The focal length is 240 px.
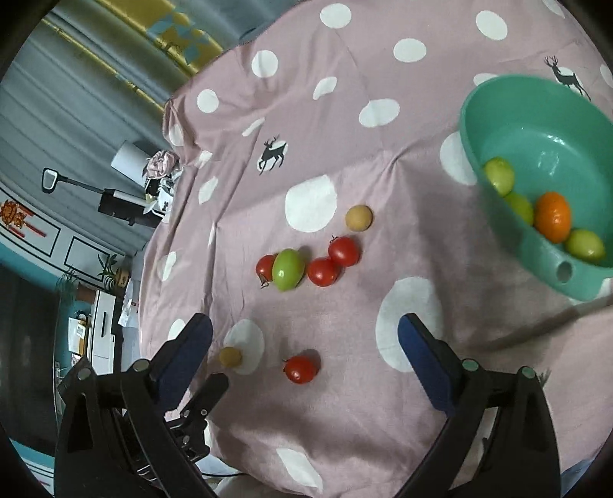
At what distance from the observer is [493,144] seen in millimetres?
168

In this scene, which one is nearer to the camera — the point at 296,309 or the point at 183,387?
the point at 183,387

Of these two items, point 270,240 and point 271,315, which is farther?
point 270,240

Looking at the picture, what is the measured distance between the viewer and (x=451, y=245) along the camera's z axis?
173 mm

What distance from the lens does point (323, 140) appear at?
1.101ft

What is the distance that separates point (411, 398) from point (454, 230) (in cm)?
14.3

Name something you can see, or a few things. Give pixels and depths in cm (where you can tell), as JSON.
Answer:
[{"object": "green bowl", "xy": [518, 115]}, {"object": "lone tomato", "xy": [301, 369], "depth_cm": 19.1}, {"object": "yellow fruit", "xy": [230, 356], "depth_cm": 25.0}, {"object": "white roll", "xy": [128, 156], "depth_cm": 85.8}, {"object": "tan fruit", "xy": [358, 218], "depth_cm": 22.8}, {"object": "green mango", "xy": [288, 269], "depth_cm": 24.0}]

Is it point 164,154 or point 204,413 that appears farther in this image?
point 164,154

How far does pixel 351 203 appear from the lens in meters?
0.25

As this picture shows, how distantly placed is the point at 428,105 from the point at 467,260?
0.23 m

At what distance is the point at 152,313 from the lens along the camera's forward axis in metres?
0.42

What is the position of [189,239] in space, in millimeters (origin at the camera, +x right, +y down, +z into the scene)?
(-242, -22, 437)

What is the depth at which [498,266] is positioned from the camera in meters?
0.15

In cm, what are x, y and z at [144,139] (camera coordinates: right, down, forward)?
(-87.0, -58.8, 92.5)

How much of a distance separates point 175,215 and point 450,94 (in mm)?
609

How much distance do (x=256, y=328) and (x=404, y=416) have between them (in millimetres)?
188

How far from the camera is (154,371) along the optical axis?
6.1 centimetres

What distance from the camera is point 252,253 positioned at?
30.8 cm
